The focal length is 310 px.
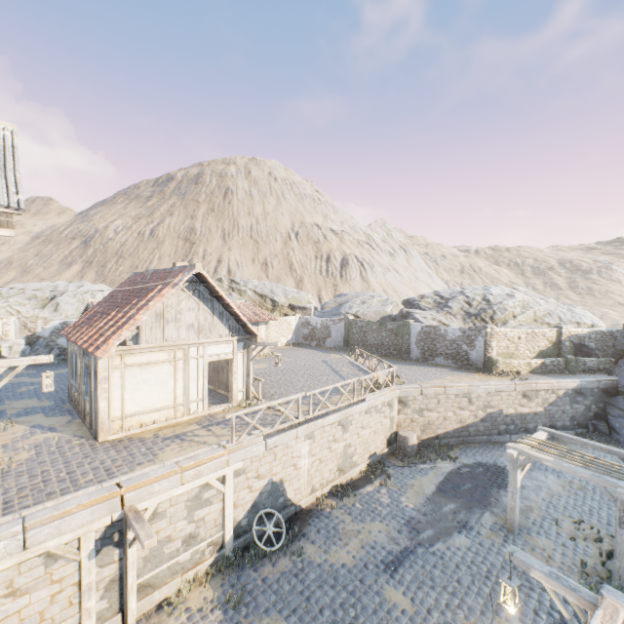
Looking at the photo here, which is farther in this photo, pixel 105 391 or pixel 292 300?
pixel 292 300

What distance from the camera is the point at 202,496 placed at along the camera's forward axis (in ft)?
30.0

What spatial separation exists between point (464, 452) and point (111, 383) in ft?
56.0

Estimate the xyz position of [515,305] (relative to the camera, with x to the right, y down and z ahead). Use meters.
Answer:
(19.53, -0.61, 29.97)

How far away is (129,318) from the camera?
1080 centimetres

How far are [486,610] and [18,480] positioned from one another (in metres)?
12.7

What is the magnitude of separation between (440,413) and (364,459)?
554cm

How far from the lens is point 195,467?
8883mm

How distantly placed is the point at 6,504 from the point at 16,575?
5.33 ft

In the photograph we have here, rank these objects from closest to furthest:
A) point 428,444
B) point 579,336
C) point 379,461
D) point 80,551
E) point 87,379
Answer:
1. point 80,551
2. point 87,379
3. point 379,461
4. point 428,444
5. point 579,336

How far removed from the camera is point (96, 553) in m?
7.31

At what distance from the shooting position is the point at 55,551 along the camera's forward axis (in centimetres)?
671

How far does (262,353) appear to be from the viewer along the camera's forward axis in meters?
26.3

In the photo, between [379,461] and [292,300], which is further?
[292,300]

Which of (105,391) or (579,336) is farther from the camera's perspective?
(579,336)

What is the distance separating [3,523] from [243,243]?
61.9 metres

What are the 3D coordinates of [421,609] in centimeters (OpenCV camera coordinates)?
(289, 786, 823)

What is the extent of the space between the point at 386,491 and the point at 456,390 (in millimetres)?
7406

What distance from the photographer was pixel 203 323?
12.6 m

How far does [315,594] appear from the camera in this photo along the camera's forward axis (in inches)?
339

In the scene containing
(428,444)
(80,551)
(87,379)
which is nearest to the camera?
(80,551)

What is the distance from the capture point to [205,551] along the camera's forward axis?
930 centimetres

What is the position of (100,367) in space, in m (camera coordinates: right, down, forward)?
(-6.93, 1.81, 10.25)
